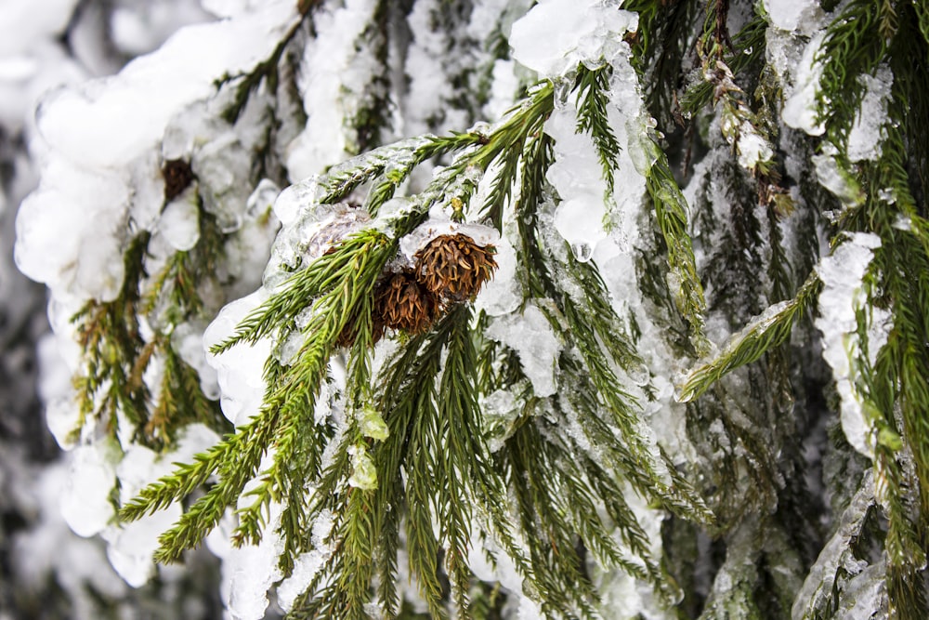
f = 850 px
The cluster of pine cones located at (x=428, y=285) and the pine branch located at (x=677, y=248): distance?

63 mm

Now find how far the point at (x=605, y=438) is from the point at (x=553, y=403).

18 mm

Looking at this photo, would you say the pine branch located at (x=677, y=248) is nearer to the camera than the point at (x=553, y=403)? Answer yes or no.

yes

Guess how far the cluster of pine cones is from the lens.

197 mm

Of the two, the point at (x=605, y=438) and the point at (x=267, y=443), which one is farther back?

the point at (x=605, y=438)

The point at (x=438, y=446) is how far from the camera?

218 mm

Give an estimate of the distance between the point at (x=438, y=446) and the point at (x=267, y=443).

49 mm

